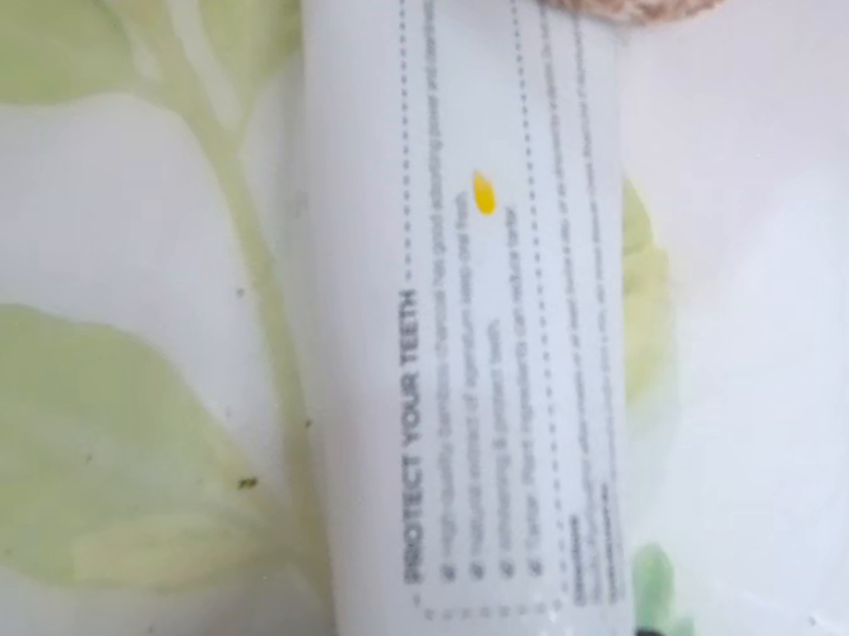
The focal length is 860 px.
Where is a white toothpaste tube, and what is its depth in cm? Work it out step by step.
Position in the image: (465, 158)
Edge pixels: (316, 376), (622, 366)
Size in the image = sqrt((622 - 316)^2 + (376 - 366)^2) = 306 px
Real size: about 3.5 cm
Distance = focal length * real size / size in the image = 860 * 3.5 / 306 = 9.8 cm
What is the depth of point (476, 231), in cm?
9.9
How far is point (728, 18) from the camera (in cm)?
12.9
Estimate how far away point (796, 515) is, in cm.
11.3
